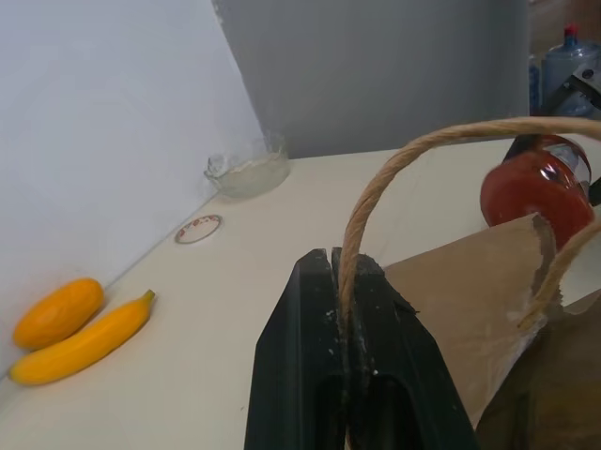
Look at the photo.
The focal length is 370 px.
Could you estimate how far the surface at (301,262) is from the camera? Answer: 8.1 cm from the camera.
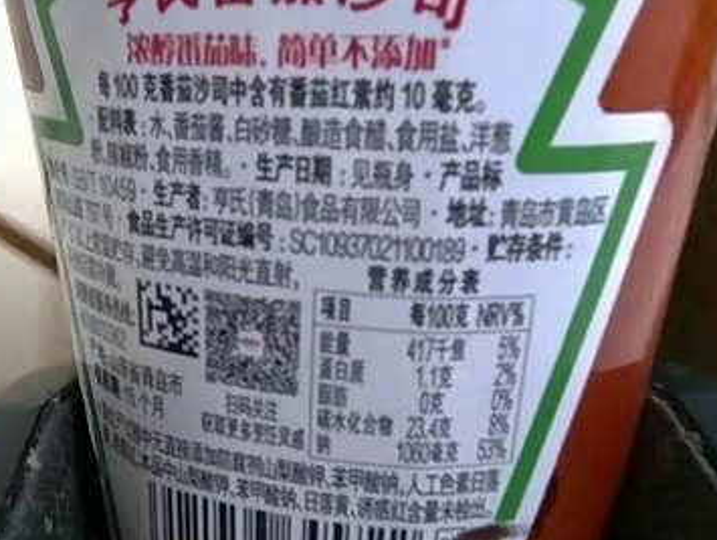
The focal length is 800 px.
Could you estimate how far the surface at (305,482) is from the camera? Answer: 6.3 cm from the camera.
